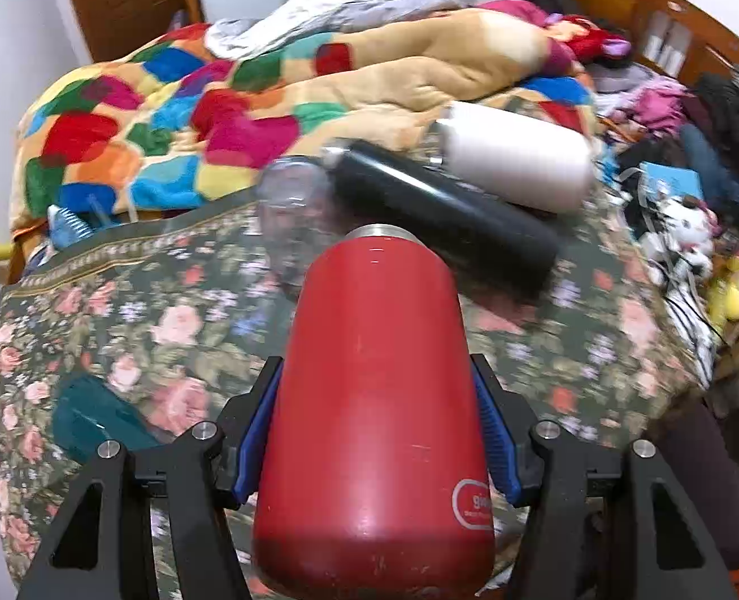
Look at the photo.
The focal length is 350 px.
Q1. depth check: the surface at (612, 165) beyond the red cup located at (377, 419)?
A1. yes

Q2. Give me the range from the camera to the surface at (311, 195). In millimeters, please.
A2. 217 mm

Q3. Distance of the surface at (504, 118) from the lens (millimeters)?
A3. 249 mm

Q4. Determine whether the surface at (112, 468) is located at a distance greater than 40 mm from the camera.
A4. yes

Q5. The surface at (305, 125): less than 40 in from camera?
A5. yes

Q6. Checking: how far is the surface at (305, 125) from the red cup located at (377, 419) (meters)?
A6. 0.553 m

